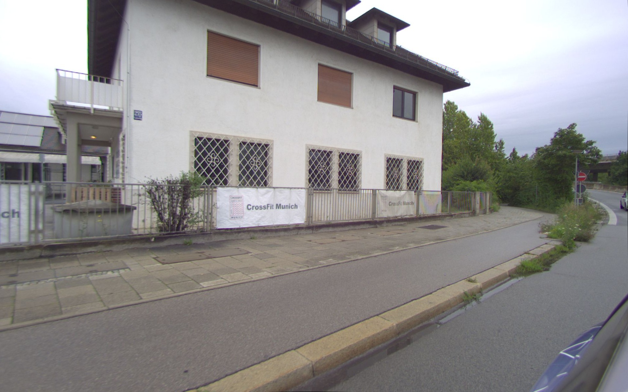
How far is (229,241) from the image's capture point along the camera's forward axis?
7.12 metres

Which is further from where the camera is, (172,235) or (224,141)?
(224,141)

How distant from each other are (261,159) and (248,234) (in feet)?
11.8

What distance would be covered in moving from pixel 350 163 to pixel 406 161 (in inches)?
138

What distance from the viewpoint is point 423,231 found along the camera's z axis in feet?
33.0

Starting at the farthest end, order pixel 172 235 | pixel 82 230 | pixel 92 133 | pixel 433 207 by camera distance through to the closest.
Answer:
pixel 433 207 > pixel 92 133 > pixel 172 235 > pixel 82 230

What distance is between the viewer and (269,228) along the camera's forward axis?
7.96m

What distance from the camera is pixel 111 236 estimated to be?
232 inches

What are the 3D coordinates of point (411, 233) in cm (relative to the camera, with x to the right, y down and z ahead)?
(290, 113, 927)

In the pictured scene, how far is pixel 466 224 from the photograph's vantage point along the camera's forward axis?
473 inches

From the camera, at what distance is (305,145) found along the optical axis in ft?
38.6

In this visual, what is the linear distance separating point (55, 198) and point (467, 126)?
56.4m

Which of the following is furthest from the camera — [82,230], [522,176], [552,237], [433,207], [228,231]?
[522,176]

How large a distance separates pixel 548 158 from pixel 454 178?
14.7m

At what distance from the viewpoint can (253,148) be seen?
10.9 metres

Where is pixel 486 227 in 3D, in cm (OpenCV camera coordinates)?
(600, 115, 1102)

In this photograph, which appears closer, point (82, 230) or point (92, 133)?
point (82, 230)

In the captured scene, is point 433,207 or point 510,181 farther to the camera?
point 510,181

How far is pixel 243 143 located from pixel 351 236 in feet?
14.9

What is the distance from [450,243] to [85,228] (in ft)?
25.2

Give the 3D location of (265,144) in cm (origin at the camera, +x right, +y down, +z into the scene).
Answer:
(-149, -157, 1101)

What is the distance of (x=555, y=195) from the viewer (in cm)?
2899

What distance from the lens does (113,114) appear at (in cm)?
987
